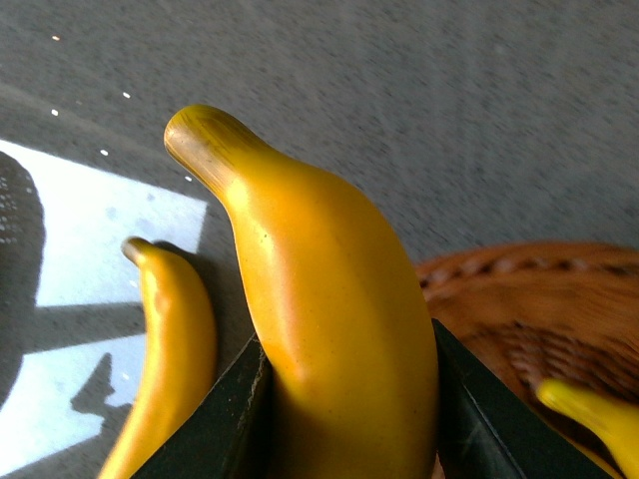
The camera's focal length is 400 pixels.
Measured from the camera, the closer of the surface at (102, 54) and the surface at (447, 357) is the surface at (447, 357).
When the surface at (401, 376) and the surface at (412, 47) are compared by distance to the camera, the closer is the surface at (401, 376).
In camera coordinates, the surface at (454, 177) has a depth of 22.4 centimetres.
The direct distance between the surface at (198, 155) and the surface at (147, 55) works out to 27.3 centimetres.
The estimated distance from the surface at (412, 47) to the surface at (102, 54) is 25.5 centimetres.
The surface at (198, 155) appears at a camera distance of 9.6 centimetres.
